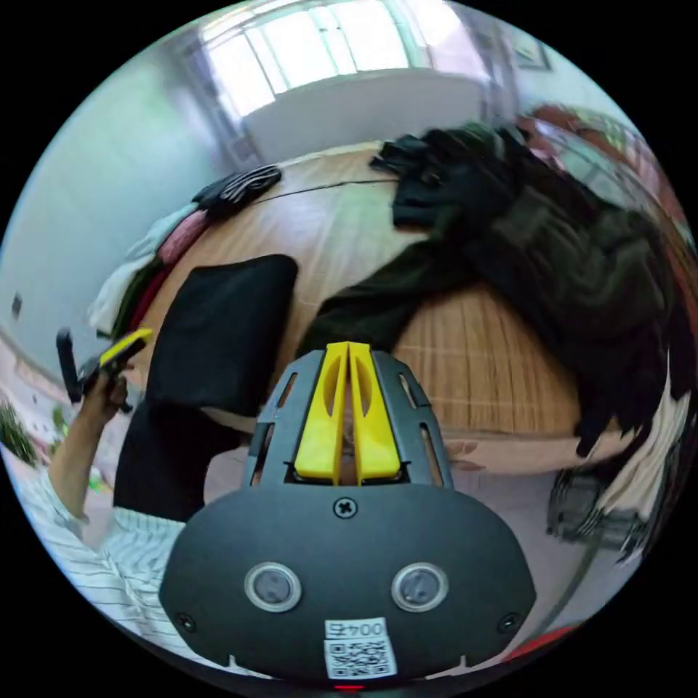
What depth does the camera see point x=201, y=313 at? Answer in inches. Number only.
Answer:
16.9
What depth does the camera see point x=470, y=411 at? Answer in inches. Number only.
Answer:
11.3
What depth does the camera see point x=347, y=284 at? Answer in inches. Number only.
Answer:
17.9
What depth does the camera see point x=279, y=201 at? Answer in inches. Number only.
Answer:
30.0
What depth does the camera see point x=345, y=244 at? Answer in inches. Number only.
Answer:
20.3
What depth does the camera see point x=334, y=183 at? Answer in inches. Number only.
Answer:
28.8
